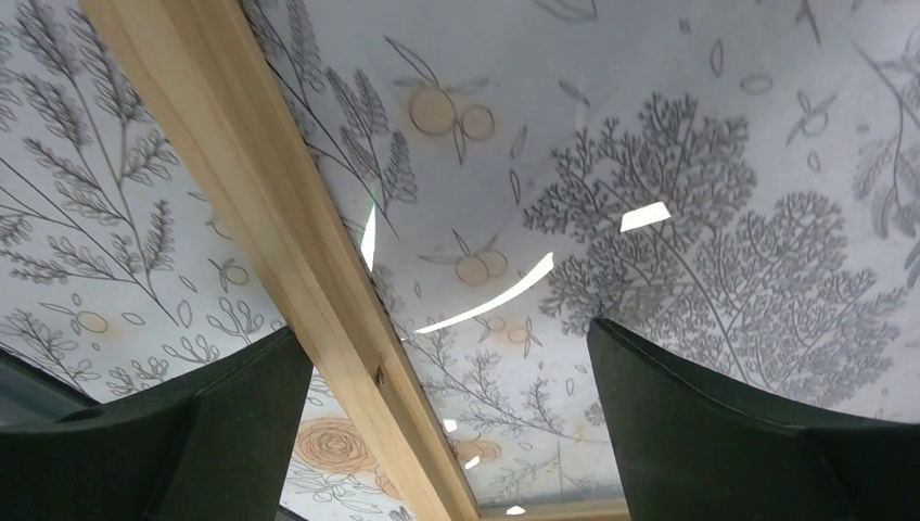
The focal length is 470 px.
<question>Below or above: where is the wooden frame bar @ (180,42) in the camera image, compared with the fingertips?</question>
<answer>above</answer>
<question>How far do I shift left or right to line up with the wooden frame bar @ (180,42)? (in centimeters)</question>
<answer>5.3cm to the left</answer>
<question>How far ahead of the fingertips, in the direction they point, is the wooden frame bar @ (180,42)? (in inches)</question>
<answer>~0.4in</answer>
